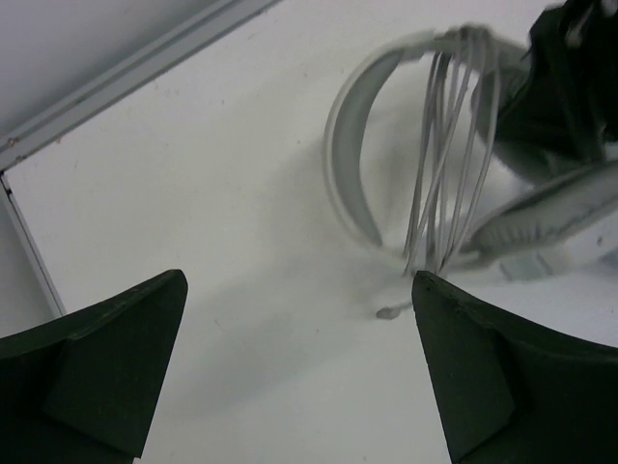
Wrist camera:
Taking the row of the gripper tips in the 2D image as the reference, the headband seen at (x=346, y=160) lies above it.
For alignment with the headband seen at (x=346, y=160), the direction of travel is right.
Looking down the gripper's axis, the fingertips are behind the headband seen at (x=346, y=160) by 134 mm.
